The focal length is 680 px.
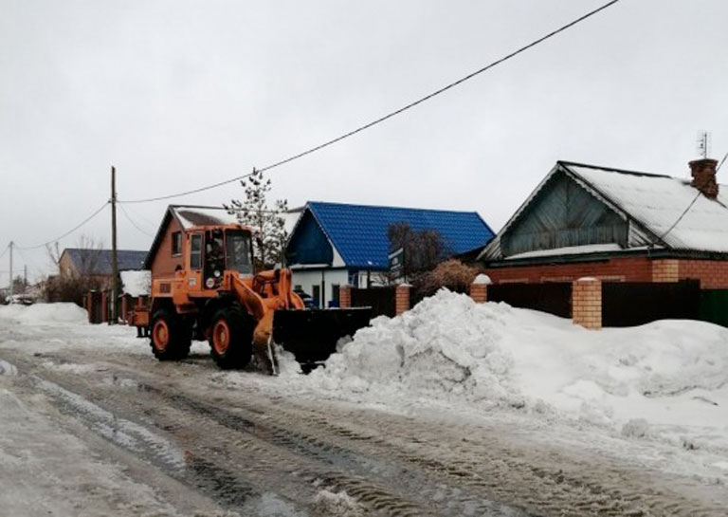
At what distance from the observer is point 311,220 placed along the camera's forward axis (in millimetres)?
31531

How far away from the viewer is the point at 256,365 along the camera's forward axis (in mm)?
13305

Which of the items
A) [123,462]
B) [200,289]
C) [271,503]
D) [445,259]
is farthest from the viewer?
[445,259]

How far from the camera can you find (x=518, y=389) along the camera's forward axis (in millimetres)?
9414

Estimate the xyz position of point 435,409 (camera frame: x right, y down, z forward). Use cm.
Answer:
(95, 200, 898)

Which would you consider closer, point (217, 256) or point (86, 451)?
point (86, 451)

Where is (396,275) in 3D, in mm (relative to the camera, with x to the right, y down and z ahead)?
(1102, 575, 22781)

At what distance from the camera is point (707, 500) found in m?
5.17

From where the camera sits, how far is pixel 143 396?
32.9 ft

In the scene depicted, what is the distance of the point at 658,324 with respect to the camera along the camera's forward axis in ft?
36.2

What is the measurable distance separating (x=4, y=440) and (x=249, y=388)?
4141 millimetres

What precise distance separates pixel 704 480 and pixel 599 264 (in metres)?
13.6

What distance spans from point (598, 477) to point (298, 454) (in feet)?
9.05

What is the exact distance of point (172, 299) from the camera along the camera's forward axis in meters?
15.4

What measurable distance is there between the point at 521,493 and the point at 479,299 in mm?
9952

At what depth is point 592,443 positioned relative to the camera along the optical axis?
7062mm

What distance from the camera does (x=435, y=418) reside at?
8.35 m

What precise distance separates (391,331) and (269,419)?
12.5ft

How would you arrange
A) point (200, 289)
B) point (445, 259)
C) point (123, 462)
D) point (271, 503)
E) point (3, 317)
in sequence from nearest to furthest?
1. point (271, 503)
2. point (123, 462)
3. point (200, 289)
4. point (445, 259)
5. point (3, 317)

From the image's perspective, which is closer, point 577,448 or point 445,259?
point 577,448

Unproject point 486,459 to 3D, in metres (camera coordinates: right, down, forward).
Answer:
(1.16, 1.90, 6.39)

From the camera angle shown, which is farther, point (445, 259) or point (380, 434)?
point (445, 259)

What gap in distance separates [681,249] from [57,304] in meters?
36.7
